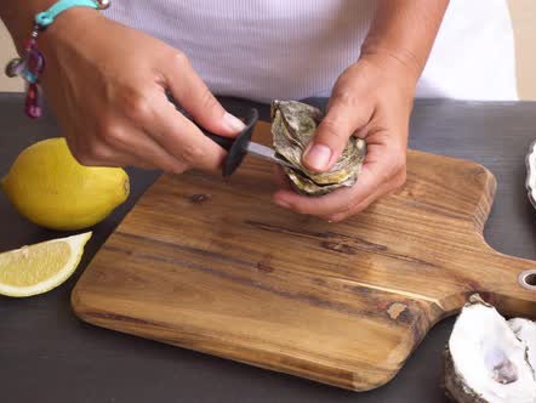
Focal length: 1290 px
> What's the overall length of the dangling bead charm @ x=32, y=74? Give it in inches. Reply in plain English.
Along its longest axis, the dangling bead charm @ x=32, y=74 measures 2.8 in.
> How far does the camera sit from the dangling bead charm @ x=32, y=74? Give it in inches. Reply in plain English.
From where the picture was taken, the dangling bead charm @ x=32, y=74 is about 39.0 in away.
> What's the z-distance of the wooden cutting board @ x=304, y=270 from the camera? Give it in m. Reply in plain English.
Relative to the camera, the wooden cutting board @ x=304, y=270 sits at a depth of 0.973 m.
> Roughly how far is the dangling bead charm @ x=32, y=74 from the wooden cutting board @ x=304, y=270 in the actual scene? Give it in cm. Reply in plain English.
Taking depth into account, the dangling bead charm @ x=32, y=74 and the wooden cutting board @ x=304, y=270 are 25.7 cm apart.
